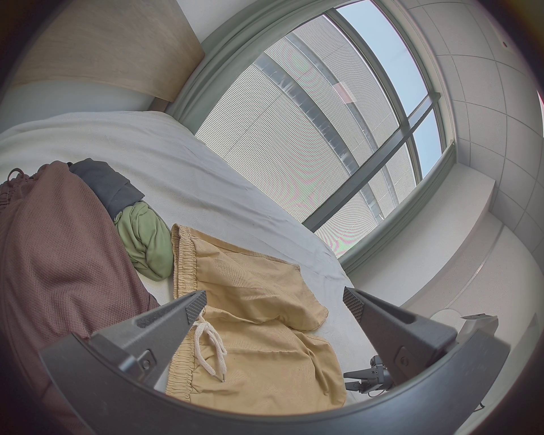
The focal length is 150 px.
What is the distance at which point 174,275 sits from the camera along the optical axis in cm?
18.9

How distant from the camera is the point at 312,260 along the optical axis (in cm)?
80.1

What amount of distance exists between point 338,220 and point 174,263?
157.9 cm

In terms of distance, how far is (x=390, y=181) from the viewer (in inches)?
54.39

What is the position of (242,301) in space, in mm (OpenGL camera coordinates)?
(-48, -141, -222)

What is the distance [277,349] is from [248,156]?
117.9 cm

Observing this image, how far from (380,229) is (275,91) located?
183.4 cm

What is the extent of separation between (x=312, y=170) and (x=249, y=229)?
100.3 centimetres

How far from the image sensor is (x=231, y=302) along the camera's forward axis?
21.6 centimetres

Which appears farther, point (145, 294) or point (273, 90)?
point (273, 90)

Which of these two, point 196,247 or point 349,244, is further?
point 349,244

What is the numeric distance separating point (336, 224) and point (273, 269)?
1308mm

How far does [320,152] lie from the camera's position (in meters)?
1.200

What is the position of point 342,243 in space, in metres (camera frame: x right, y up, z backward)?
(0.879, -0.315, -1.693)

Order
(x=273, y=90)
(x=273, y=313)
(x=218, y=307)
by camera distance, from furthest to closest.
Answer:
(x=273, y=90), (x=273, y=313), (x=218, y=307)

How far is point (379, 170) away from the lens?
1.289m

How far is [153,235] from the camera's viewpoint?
18.6cm

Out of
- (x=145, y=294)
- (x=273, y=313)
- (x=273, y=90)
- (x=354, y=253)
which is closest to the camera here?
(x=145, y=294)

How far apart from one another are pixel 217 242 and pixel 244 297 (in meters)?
0.155

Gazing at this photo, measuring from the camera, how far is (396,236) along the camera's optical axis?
5.424 ft

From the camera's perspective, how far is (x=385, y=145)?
1.220m

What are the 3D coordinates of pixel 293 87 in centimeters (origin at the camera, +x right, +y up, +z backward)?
(17.3, 100.1, -89.3)
